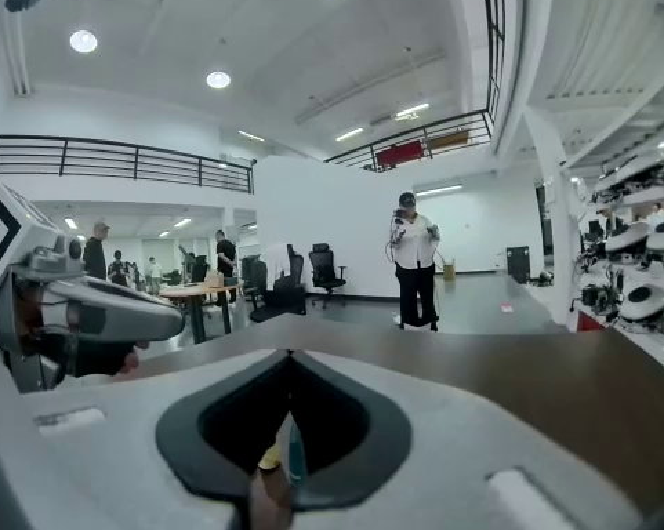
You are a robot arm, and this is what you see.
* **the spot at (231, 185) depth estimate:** 16.5 ft
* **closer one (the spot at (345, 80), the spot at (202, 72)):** the spot at (202, 72)
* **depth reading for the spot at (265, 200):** 16.0 ft
